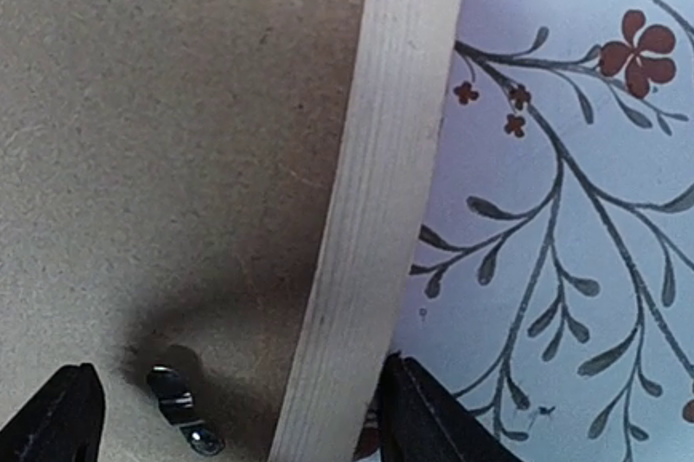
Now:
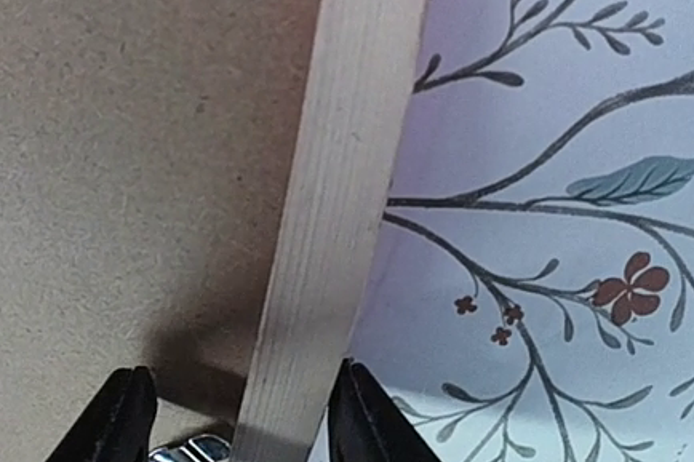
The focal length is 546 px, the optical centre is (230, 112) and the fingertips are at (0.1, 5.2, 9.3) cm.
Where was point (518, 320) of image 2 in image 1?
[528, 103]
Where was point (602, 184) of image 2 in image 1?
out of view
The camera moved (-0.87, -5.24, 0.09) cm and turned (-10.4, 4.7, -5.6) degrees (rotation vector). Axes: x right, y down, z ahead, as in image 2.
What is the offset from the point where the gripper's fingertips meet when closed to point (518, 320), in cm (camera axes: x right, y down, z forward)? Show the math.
Same point in image 1: (528, 103)
Lens distortion: too large to triangulate
Estimated depth ≈ 8.9 cm
Right of the camera ≈ 5.5 cm
Down from the camera ≈ 4.0 cm
Offset = (right, down, depth) − fingertips = (5.5, 4.0, 8.9) − (0.1, 5.2, 9.3) = (5.4, -1.2, -0.4) cm
Between the fingers? no
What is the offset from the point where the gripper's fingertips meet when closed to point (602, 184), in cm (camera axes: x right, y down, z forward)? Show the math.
Same point in image 1: out of view, so can't triangulate
Estimated depth ≈ 8.1 cm
Right of the camera ≈ 6.6 cm
Down from the camera ≈ 1.3 cm
Offset = (right, down, depth) − fingertips = (6.6, 1.3, 8.1) − (0.1, 5.2, 9.3) = (6.5, -3.9, -1.2) cm
Between the fingers? no
